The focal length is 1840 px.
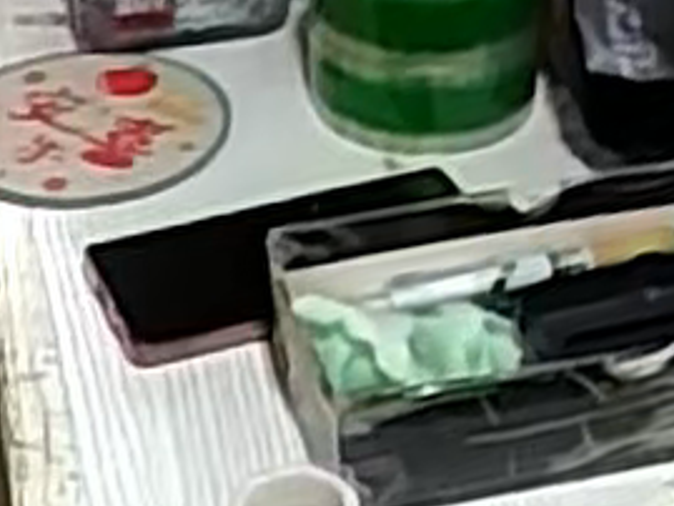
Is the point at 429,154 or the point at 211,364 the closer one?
the point at 211,364

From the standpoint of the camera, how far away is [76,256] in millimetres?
772

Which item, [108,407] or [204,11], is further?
[204,11]

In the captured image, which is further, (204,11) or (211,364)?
(204,11)

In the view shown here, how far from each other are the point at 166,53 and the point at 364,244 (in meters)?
0.25

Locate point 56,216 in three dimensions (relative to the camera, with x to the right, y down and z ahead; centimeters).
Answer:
(-12.3, -1.6, 80.4)

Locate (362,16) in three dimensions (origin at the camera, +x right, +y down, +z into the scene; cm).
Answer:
(1.1, -10.7, 83.3)

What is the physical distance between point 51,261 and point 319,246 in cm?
14.1

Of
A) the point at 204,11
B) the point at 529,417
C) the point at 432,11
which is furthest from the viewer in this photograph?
the point at 204,11

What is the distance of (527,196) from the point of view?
0.72 meters

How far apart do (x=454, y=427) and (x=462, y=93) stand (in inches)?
9.98

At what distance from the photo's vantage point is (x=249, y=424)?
0.71 metres

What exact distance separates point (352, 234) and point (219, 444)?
0.312 ft

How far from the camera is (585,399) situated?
0.65 meters

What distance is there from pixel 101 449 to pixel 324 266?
110 mm

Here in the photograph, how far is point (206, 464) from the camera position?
689mm

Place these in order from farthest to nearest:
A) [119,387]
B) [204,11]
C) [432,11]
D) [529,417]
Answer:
[204,11]
[432,11]
[119,387]
[529,417]

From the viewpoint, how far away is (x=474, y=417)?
0.64m

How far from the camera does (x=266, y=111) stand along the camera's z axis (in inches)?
34.19

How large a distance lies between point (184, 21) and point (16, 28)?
3.40 inches

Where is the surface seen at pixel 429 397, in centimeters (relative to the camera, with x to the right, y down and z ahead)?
(3.2, 4.9, 63.0)

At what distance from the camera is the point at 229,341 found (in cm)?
72.6

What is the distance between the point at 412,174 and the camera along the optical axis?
830 mm
